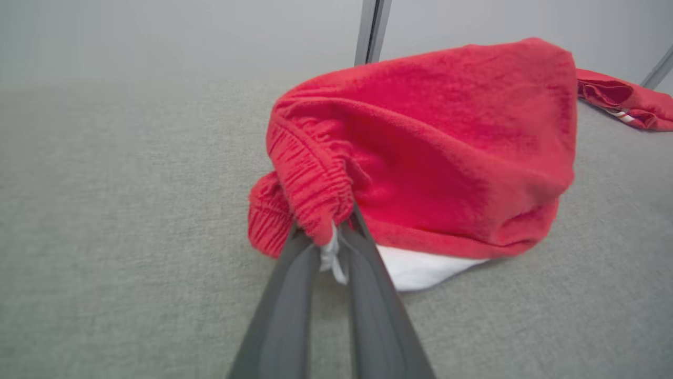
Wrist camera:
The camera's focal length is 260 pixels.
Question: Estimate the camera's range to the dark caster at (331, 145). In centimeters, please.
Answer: Not in the image.

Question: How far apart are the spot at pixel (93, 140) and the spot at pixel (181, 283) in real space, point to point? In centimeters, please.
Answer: 15.9

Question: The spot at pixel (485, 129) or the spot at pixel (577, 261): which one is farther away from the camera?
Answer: spot at pixel (577, 261)

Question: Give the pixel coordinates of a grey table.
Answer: (105, 211)

